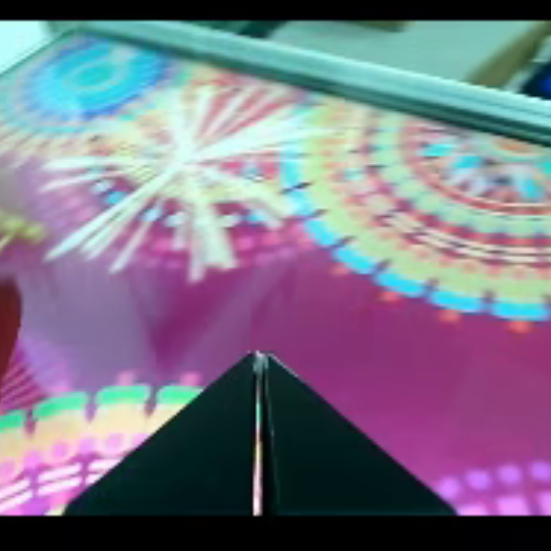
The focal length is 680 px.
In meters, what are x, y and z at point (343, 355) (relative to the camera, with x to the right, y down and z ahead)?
(0.063, 0.074, 0.626)

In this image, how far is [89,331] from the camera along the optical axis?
73.0 cm

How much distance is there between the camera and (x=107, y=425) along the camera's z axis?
0.647m

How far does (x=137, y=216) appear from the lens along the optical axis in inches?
33.03

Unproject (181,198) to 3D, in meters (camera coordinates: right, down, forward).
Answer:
(-0.119, -0.096, 0.849)

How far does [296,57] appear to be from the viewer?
1.011 meters

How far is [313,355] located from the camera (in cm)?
63.0

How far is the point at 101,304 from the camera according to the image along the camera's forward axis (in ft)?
2.468

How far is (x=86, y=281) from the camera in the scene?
2.563 feet

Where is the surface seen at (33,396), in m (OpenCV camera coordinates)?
(-0.247, 0.123, 0.677)

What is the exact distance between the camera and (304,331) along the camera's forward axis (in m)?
0.652

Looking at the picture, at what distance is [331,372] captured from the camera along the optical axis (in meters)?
0.617
